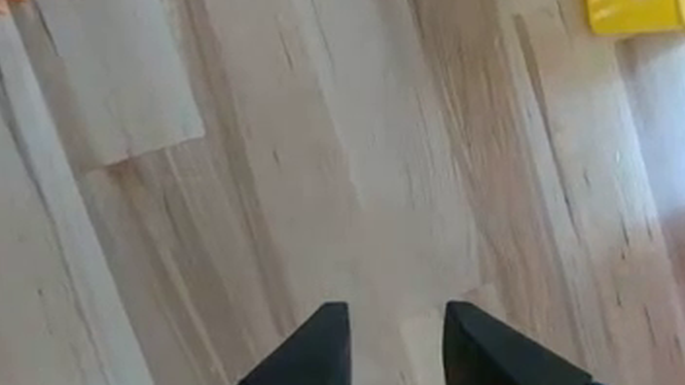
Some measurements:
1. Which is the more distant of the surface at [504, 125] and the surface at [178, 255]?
The surface at [504, 125] sits farther back.
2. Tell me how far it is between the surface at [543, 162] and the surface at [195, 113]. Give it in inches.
I get 5.5 in.
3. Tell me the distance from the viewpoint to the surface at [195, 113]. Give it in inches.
That's 8.4 in.
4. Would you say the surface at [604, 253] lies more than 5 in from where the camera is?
Yep
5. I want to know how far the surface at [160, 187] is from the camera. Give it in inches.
The surface at [160, 187] sits about 8.2 in away.
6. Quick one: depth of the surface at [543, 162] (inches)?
Roughly 10.2 in from the viewpoint.
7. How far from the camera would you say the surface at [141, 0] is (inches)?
8.2 in or so.
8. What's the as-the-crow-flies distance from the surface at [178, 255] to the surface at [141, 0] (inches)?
I'd say 3.3 in.
